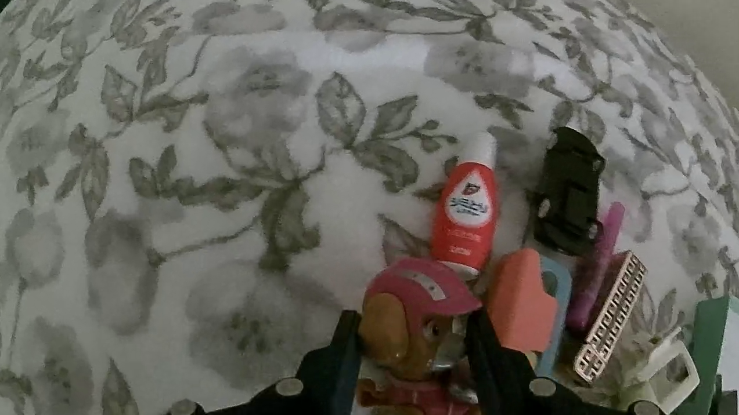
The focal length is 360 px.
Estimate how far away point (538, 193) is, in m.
0.18
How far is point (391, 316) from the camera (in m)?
0.11
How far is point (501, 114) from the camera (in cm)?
19.8
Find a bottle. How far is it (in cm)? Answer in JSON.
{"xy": [465, 217], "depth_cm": 15.4}
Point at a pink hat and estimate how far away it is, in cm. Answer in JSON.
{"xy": [427, 288], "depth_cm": 11.0}
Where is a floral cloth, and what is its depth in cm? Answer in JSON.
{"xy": [217, 115], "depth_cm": 15.9}
